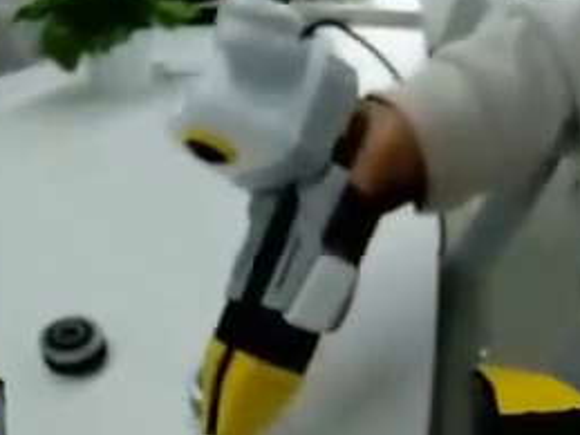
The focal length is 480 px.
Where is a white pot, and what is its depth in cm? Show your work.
Position in the image: (119, 70)
Opposite edges: (88, 62), (153, 62)
Size in the image = 153 - 88 = 65 px
Real size ≈ 13.2 cm
Distance = focal length * real size / size in the image = 480 * 13.2 / 65 = 97.5 cm
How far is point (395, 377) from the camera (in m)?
0.250
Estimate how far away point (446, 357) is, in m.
0.291
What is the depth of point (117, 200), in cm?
49.4
